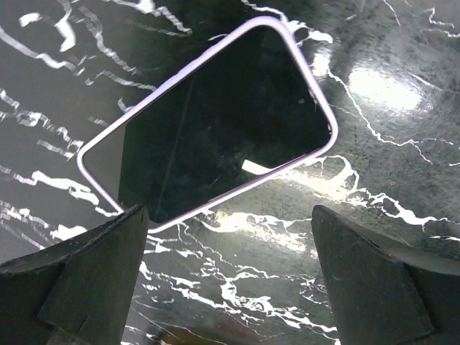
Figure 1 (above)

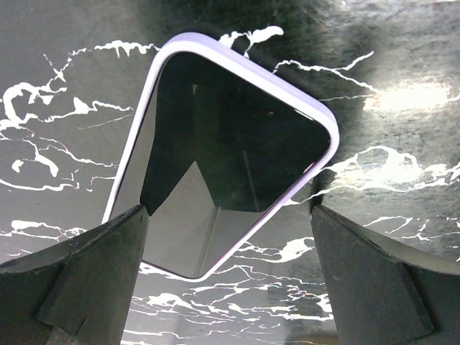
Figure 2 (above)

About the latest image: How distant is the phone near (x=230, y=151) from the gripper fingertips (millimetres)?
41 mm in a straight line.
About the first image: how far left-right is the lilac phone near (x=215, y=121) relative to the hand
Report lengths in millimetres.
Should be 8 mm left.
